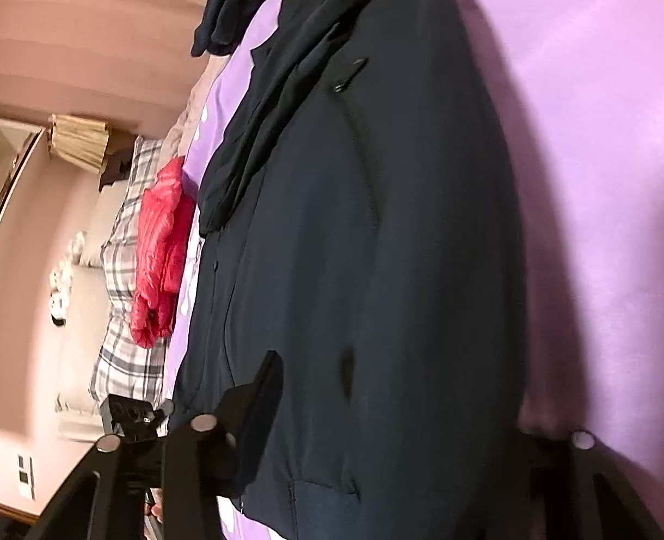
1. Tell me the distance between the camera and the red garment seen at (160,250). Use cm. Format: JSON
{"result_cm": 85.0}
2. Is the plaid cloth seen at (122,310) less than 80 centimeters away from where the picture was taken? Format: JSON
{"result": false}
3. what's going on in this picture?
a dark garment is spread out on a purple sheet in front of black gripper parts, with a puffy red item and plaid fabric off to the left.
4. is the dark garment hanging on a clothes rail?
no, it's lying on a purple sheet
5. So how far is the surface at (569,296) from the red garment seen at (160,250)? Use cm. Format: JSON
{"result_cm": 95.0}
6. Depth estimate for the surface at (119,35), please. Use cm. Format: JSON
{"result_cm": 101.4}
